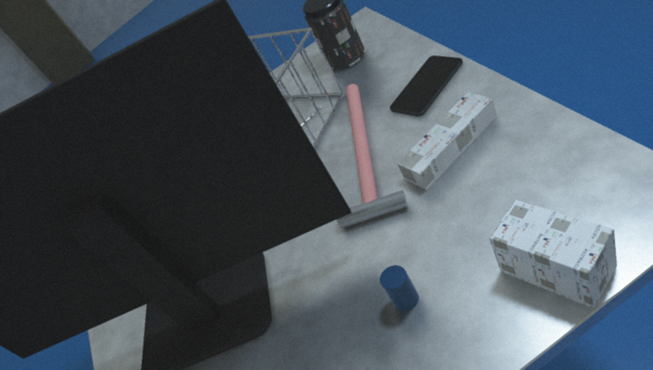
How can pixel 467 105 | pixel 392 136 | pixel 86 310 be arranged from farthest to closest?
pixel 392 136
pixel 467 105
pixel 86 310

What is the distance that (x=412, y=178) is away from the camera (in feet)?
2.79

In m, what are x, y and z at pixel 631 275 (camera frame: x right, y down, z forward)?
(0.351, 0.104, 0.629)

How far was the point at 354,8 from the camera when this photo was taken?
266.8 centimetres

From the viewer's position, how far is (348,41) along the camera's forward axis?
112.0cm

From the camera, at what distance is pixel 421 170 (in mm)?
820

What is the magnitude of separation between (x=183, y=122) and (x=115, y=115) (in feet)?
0.24

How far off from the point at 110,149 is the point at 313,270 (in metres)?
0.35

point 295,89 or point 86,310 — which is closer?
point 86,310

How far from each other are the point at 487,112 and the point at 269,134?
0.39m

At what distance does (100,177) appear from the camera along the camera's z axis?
2.151 feet

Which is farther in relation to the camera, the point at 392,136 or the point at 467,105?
the point at 392,136

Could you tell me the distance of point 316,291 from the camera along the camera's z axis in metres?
0.80

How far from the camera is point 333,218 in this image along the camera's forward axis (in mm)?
771

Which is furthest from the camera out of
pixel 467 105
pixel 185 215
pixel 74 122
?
pixel 467 105

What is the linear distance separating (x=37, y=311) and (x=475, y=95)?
2.426 ft

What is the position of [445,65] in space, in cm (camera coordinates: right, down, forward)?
(22.2, -22.4, 102.0)

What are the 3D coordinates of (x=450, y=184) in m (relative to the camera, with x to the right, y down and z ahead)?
(0.188, -0.001, 0.832)

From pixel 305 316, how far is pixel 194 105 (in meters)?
0.34

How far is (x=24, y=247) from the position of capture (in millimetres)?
705

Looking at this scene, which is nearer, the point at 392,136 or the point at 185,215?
the point at 185,215

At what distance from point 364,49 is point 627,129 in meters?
0.86

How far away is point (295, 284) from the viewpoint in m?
0.82
